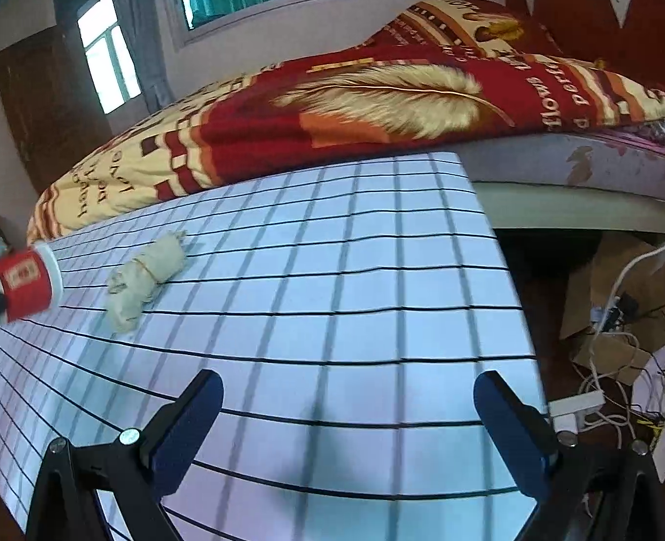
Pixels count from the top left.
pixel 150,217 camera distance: 16 in
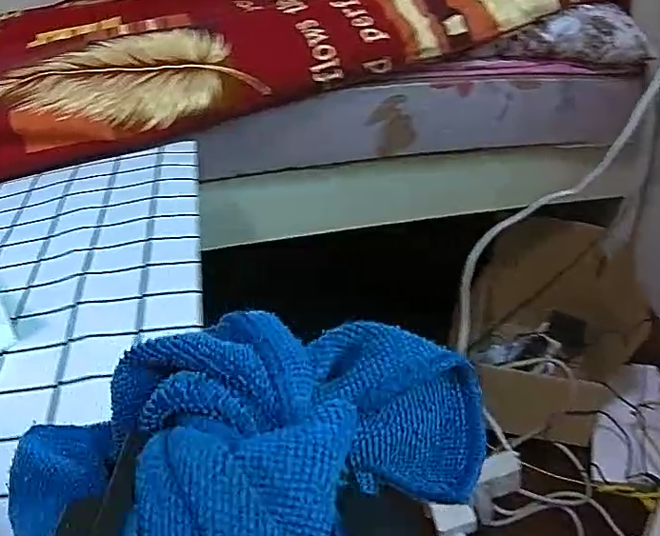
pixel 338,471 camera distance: 4 in
